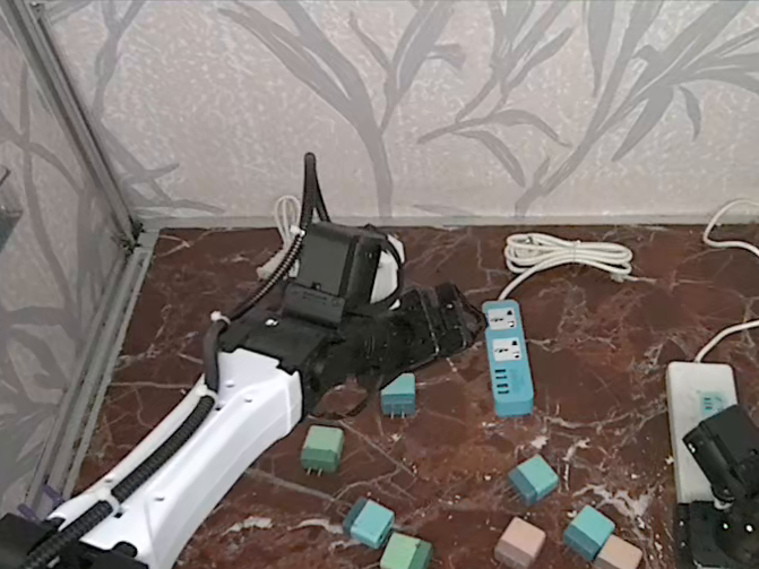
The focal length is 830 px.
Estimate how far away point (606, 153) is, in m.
1.209
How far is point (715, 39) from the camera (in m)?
1.067
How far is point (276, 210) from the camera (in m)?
1.246
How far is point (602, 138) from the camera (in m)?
1.188
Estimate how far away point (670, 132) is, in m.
1.180
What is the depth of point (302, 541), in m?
0.933
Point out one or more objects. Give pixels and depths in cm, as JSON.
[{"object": "teal plug adapter", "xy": [535, 477], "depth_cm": 95.9}, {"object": "teal plug adapter", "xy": [371, 522], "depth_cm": 92.5}, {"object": "teal plug adapter", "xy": [591, 529], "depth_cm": 91.8}]
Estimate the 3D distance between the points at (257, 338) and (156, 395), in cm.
53.2
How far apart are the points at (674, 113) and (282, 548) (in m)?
0.756
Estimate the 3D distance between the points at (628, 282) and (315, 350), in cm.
65.8
